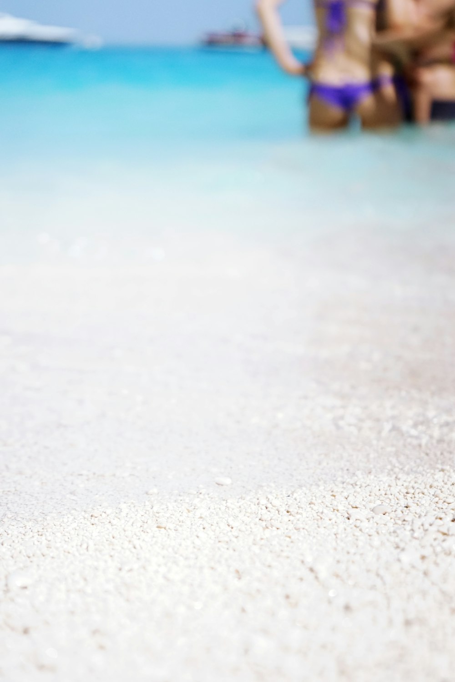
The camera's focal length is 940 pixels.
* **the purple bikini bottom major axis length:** 1.1 ft.
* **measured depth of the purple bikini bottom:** 12.4 ft.
